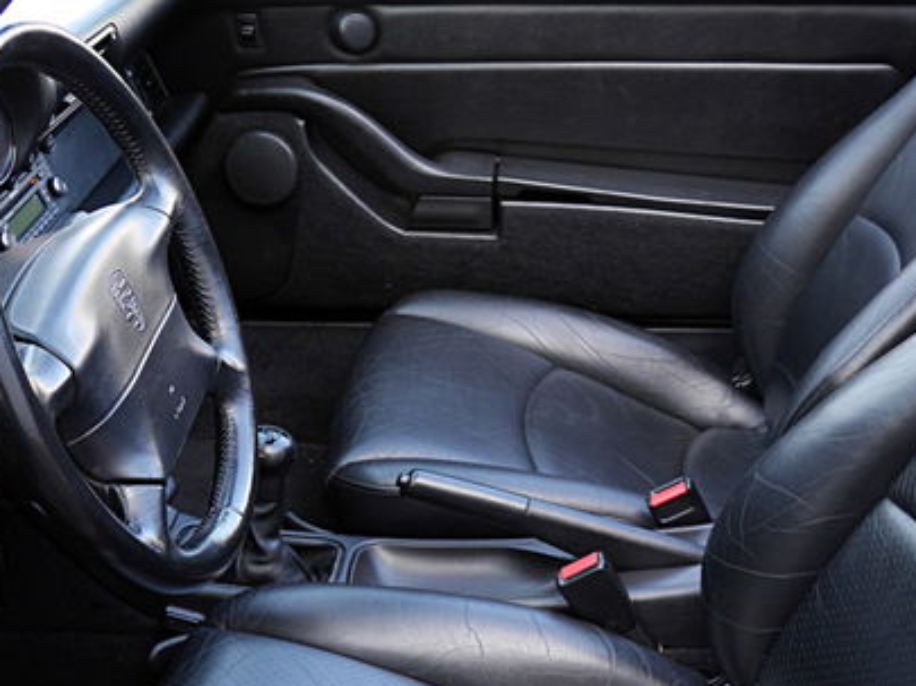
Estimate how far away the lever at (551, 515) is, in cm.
144.6
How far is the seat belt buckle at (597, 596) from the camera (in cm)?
137.5
